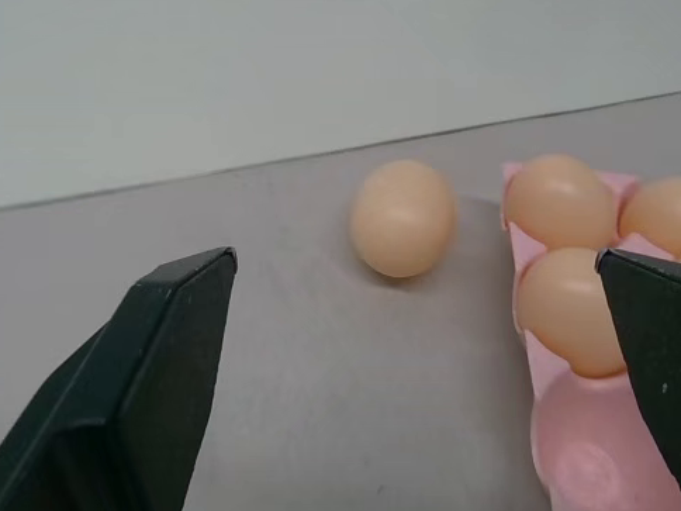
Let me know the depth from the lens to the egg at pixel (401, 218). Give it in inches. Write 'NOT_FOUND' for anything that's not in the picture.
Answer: 7.9 inches
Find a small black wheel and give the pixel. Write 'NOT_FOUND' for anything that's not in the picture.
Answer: NOT_FOUND
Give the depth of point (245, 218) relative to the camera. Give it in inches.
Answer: 9.0 inches
